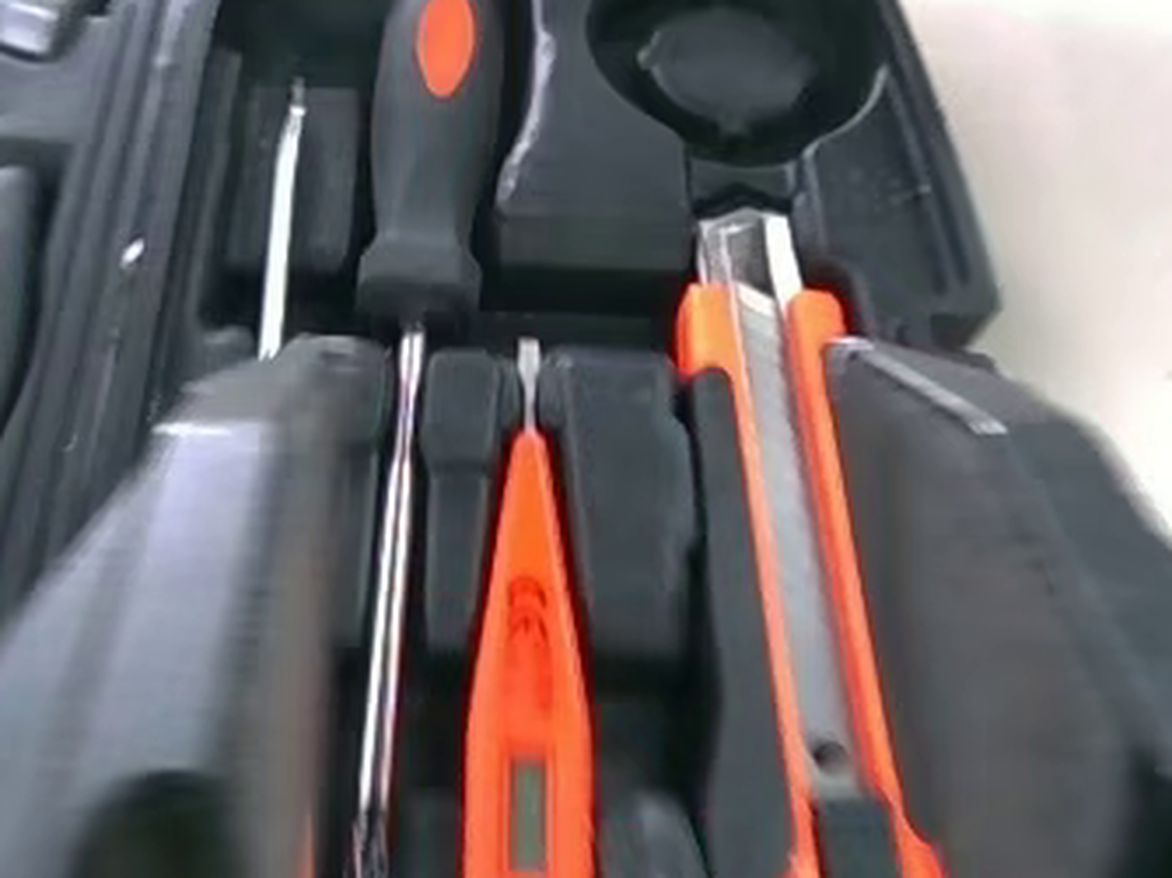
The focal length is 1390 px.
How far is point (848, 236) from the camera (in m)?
0.25
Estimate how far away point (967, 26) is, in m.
0.32
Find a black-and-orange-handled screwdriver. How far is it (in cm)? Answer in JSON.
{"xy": [526, 816], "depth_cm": 18.8}
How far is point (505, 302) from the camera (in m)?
0.25
